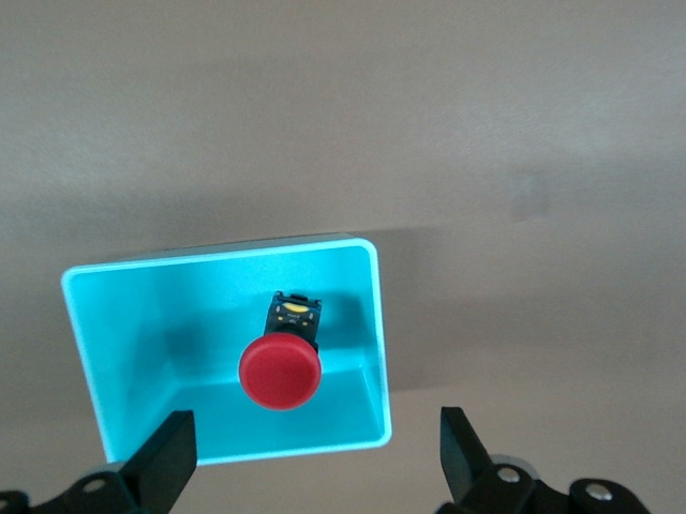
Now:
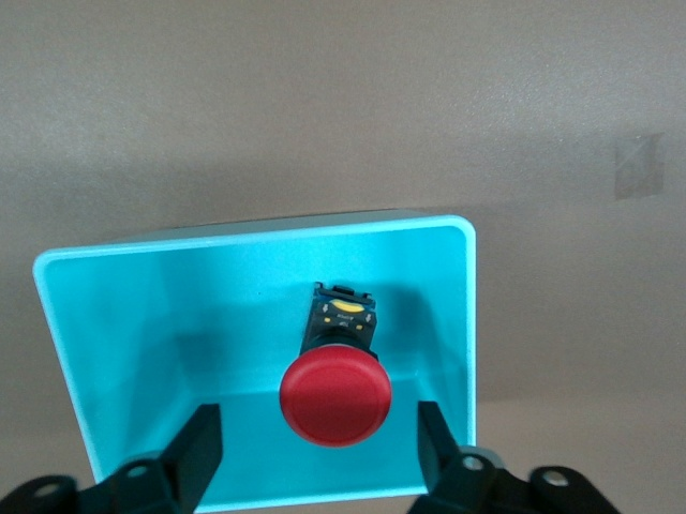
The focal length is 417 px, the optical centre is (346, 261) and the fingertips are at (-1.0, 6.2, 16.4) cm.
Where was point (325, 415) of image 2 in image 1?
[272, 385]
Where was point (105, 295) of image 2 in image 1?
[112, 301]
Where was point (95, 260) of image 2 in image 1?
[105, 274]
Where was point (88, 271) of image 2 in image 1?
[99, 283]
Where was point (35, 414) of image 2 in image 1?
[55, 404]
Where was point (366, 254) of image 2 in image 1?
[316, 268]
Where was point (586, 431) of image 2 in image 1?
[505, 411]
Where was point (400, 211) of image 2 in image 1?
[341, 234]
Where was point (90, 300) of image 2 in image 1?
[101, 304]
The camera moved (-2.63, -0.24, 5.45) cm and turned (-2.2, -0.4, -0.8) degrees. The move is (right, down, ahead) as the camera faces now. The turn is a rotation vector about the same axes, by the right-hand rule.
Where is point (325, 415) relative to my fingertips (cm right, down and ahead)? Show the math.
In image 1: (272, 385)
Lens distortion: small
Corrected for the turn = (272, 385) rotated by (2.2, 0.4, 0.8) degrees = (274, 367)
Disparity in x = 274 − 325 = -51 px
Pixels from centre = 274 − 346 = -72 px
Depth = (focal length × move right − pixels from centre × move ahead) ÷ disparity = (417 × (-2.63) − (-72) × 5.45) ÷ (-51) = (-1096.71 − (-392.4)) ÷ (-51) = -704.31 ÷ (-51) = 13.8 cm
Right of the camera = (x − centre x) × depth ÷ focal length = (325 − 346) × 13.8 ÷ 417 = -0.7 cm
Down from the camera = (y − centre y) × depth ÷ focal length = (415 − 261) × 13.8 ÷ 417 = 5.1 cm
Offset = (right, down, depth) − fingertips = (-0.7, 5.1, 13.8) − (-1.0, 6.2, 16.4) = (0.3, -1.1, -2.6) cm
Would closing now pinch that exact spot? maybe
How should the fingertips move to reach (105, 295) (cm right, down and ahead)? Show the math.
In image 1: (112, 301)
Lens distortion: small
Corrected for the turn = (112, 301) rotated by (2.2, 0.4, 0.8) degrees = (116, 282)
Disparity in y = 282 − 295 = -13 px
Pixels from centre = 282 − 261 = 21 px
Depth = (focal length × move down − pixels from centre × move ahead) ÷ disparity = (417 × (-0.24) − 21 × 5.45) ÷ (-13) = (-100.08 − 114.45) ÷ (-13) = -214.53 ÷ (-13) = 16.5 cm
Right of the camera = (x − centre x) × depth ÷ focal length = (105 − 346) × 16.5 ÷ 417 = -9.5 cm
Down from the camera = (y − centre y) × depth ÷ focal length = (295 − 261) × 16.5 ÷ 417 = 1.3 cm
Offset = (right, down, depth) − fingertips = (-9.5, 1.3, 16.5) − (-1.0, 6.2, 16.4) = (-8.5, -4.9, 0.1) cm
Would closing now pinch that exact spot? no
